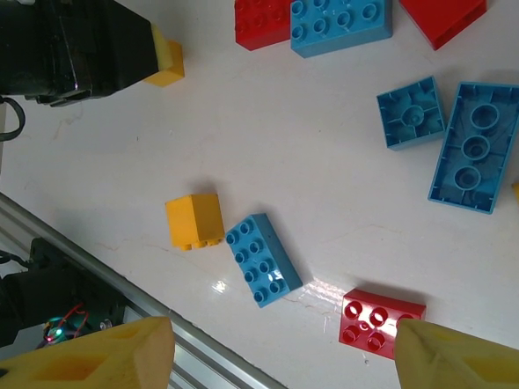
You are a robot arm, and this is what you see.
**Question:** Which sideways nudge to the long blue brick seen at (325, 25) is the risky one with the yellow lego seen at (194, 215) nearby, left or right from the camera's view?
**Answer:** Left

**Question:** Sliding the long blue brick seen at (325, 25) straight sideways in the image until it meets the yellow lego seen at (194, 215), which direction would it travel: left or right?
**Answer:** Left

**Question:** In the camera view, which side of the yellow brick seen at (177, 72), left or right, faces away from the gripper?
**Answer:** Left

**Question:** Taking image rows numbered from the bottom, is the row of the yellow brick seen at (177, 72) minus the row of the yellow lego seen at (194, 215) positive or negative?
**Answer:** Positive

**Question:** I want to add a text label beside the yellow brick seen at (177, 72) on its side facing the gripper. Should it go to the left or right of the yellow brick seen at (177, 72)?
**Answer:** Right

